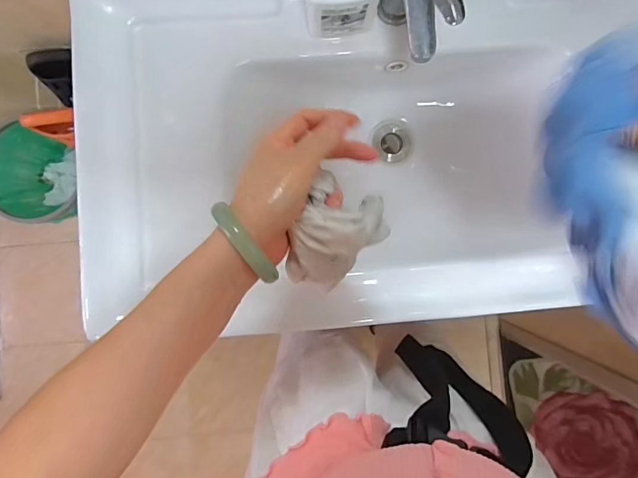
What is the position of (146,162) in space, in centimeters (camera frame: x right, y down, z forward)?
(-22.0, -10.0, 55.0)

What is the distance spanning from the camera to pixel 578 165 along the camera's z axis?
0.245 metres

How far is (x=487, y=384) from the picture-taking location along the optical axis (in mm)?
1300

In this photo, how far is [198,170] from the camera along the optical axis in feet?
1.904

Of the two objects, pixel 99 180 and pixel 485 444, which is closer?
pixel 485 444

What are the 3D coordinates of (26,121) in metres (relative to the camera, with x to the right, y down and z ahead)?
(-0.483, -0.198, 0.713)

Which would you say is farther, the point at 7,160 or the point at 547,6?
the point at 7,160

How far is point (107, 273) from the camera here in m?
0.516

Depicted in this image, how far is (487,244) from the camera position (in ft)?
1.900

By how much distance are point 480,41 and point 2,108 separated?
1.312 metres

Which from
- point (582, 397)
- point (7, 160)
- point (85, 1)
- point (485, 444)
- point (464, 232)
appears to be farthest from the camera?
point (582, 397)

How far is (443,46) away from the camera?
1.938 ft

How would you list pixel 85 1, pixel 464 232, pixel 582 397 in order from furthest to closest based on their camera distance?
pixel 582 397 > pixel 464 232 > pixel 85 1

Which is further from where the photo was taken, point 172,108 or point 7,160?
point 7,160

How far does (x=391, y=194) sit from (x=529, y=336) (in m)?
0.729

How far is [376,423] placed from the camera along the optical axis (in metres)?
0.406

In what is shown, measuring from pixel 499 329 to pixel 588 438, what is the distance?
1.271ft

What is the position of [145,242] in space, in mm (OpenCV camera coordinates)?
(-212, 2, 538)

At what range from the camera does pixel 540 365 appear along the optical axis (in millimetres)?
1296

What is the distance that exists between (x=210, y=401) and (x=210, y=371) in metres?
0.098

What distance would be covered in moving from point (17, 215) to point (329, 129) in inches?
43.78

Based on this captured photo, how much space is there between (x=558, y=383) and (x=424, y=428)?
1.106 meters

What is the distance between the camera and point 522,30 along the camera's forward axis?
55.2 centimetres
